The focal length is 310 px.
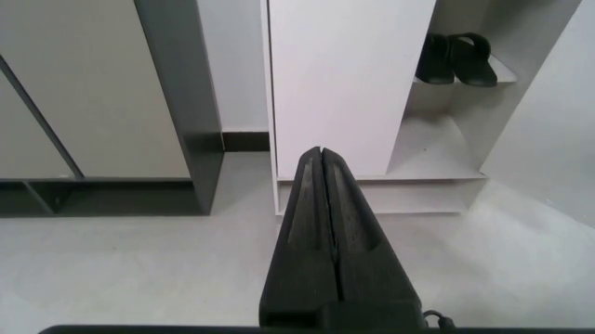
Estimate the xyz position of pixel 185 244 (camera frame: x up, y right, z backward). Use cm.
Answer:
(-17.2, -26.2, -71.3)

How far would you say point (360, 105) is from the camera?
1.810 ft

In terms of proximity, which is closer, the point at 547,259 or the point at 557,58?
the point at 557,58

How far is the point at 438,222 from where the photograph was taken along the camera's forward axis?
762 mm

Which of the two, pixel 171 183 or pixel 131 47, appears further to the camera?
pixel 171 183

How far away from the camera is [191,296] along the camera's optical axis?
2.068 ft

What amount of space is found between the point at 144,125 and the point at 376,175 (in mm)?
487

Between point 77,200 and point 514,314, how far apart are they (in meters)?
1.04

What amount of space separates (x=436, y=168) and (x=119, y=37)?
0.67 m

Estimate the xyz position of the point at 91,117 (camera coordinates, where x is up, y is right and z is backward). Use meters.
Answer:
(0.103, -0.386, -0.567)

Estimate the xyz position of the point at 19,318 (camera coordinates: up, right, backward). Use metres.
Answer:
(-0.287, -0.540, -0.590)

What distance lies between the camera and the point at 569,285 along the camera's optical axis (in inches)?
25.92

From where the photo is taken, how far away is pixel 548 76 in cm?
51.6

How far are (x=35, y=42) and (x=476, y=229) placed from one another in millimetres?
965

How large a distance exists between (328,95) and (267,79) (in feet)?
0.36

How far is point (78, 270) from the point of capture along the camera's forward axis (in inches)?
26.18

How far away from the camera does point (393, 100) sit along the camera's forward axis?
0.55 m

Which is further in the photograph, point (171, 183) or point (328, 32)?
point (171, 183)

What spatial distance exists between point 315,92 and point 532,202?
2.267ft

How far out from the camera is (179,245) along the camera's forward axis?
2.333ft

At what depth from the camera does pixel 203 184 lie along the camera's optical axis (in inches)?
28.83
